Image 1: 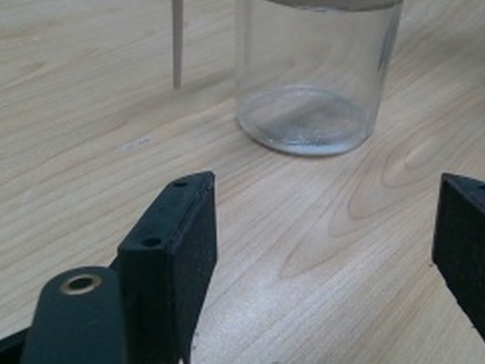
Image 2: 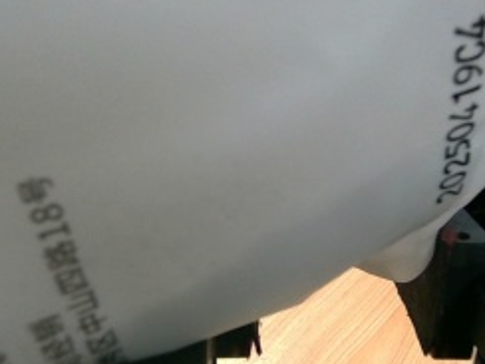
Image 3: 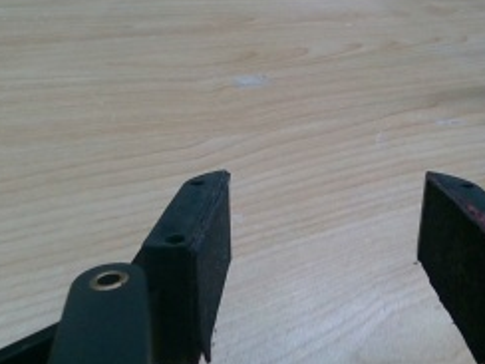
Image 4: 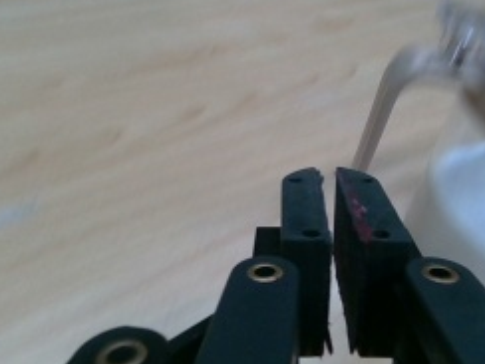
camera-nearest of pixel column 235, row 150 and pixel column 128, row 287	pixel column 128, row 287
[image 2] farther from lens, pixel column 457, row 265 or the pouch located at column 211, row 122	pixel column 457, row 265
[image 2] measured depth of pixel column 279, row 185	5.1 cm
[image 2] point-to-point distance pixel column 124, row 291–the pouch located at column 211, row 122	2.4 cm
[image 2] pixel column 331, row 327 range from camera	26.0 cm
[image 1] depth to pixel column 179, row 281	7.5 cm
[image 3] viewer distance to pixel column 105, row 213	18.2 cm
